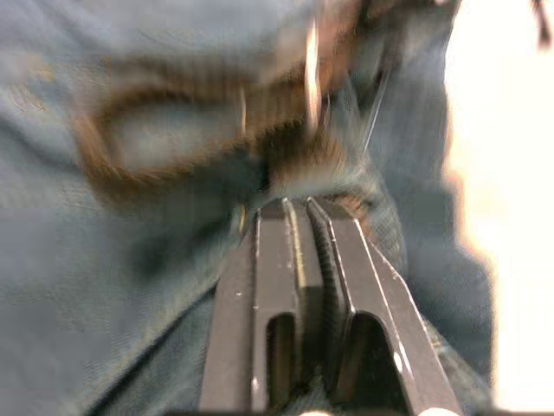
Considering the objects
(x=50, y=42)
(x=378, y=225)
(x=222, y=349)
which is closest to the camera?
(x=222, y=349)

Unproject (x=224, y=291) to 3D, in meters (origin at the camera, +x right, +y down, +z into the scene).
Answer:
(-0.009, 0.016, 0.061)

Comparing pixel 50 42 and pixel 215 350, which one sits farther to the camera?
pixel 50 42

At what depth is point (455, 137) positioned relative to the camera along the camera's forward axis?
0.171m

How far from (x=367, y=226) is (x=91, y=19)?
197 millimetres

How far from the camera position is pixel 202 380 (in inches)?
2.02

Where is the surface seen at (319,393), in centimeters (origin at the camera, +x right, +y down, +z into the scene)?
(0.9, 3.7, 6.5)

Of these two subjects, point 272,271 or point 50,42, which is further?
point 50,42

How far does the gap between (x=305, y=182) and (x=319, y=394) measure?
0.206ft

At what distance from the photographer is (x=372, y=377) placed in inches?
2.24

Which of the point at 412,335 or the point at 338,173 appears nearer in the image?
the point at 412,335

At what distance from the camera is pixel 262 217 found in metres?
0.075

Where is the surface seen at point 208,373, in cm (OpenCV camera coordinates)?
(-1.0, 2.6, 5.2)

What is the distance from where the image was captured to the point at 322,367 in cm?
6.7

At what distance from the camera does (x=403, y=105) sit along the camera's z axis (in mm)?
172

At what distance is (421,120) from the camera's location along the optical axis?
0.171m

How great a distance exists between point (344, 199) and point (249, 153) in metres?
0.034

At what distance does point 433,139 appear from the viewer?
0.166 metres

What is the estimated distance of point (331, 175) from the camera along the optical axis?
10.9cm

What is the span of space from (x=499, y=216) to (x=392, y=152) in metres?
0.052

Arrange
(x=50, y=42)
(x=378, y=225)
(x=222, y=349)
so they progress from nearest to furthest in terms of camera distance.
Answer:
(x=222, y=349)
(x=378, y=225)
(x=50, y=42)
